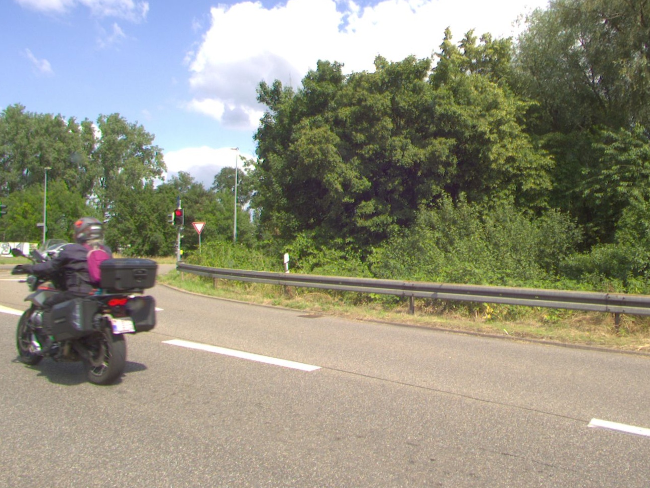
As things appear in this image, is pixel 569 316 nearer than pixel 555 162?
Yes

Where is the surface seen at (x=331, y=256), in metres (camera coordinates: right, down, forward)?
(0.33, 0.53, 21.87)

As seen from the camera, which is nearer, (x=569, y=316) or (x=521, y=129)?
(x=569, y=316)

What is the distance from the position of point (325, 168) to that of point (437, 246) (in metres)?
6.34

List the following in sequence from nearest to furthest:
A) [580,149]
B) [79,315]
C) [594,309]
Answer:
[79,315], [594,309], [580,149]

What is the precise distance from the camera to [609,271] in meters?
11.8

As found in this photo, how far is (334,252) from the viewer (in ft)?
72.4

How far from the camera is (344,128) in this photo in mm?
25356

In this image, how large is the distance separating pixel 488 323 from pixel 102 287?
6590mm

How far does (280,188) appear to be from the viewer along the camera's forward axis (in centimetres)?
2704

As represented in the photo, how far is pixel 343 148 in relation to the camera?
22.2 m

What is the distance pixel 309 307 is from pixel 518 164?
15.1 m

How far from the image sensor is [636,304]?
7386mm

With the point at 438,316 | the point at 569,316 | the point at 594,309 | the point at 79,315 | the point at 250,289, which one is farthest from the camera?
the point at 250,289

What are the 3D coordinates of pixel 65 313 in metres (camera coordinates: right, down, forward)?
(-2.55, 0.66, 5.29)

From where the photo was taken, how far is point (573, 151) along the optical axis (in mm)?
23262

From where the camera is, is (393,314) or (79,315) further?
(393,314)

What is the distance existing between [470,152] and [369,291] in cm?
1465

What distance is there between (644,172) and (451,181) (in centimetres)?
905

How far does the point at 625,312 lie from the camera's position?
24.3 feet

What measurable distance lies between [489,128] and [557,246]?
21.3 feet

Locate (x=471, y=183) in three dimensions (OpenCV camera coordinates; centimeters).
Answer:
(754, -302, 2483)

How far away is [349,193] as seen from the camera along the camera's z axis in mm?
21643
